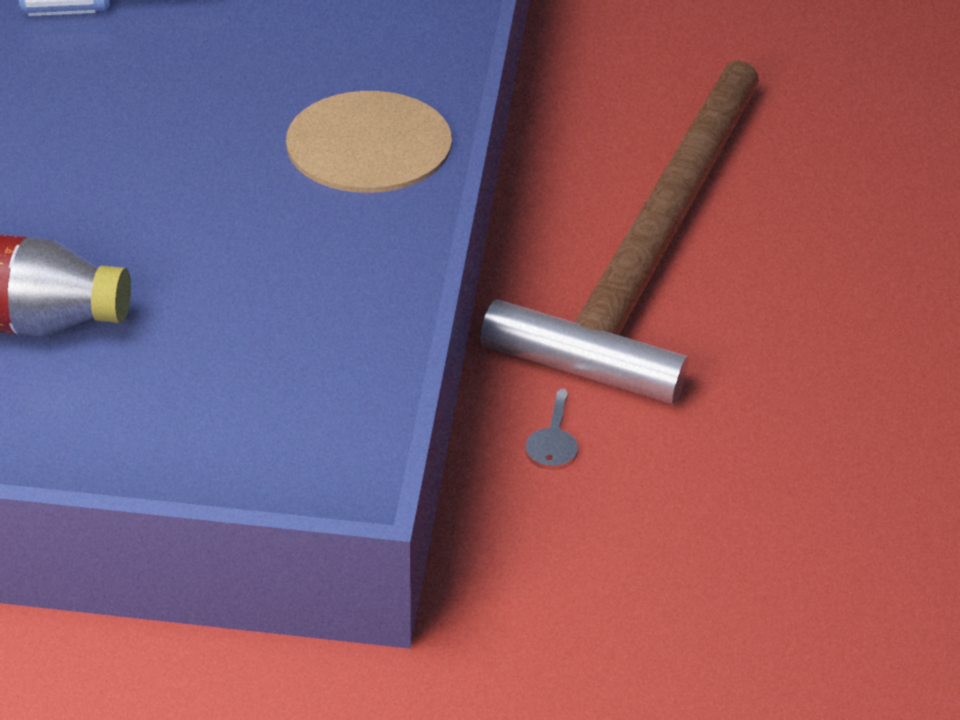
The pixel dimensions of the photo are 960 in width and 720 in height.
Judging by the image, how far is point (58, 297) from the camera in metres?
0.907

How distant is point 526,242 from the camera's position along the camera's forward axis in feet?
3.328

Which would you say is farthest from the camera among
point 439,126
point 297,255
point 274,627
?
point 439,126

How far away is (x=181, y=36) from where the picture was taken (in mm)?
1163

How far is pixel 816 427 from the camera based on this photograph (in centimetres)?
90.6

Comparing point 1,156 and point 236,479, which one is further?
point 1,156

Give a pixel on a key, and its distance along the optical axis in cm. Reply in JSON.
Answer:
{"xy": [552, 441], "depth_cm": 88.9}

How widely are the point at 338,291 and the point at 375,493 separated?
0.157 meters

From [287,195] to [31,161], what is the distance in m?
0.163

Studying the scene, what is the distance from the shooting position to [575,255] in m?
1.007

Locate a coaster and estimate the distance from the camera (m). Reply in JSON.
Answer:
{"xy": [368, 141], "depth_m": 1.073}

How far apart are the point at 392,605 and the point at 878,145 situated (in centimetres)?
50.2

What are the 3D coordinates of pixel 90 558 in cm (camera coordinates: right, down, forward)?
(-17.6, 9.0, 77.6)

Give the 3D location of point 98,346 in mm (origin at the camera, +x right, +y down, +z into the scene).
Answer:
(-208, -7, 934)

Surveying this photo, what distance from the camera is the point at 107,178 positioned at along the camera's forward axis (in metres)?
1.045

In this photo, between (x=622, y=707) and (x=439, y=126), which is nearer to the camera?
(x=622, y=707)

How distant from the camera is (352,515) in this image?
2.784 feet

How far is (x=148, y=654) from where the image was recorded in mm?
787

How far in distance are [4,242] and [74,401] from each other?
0.094 metres
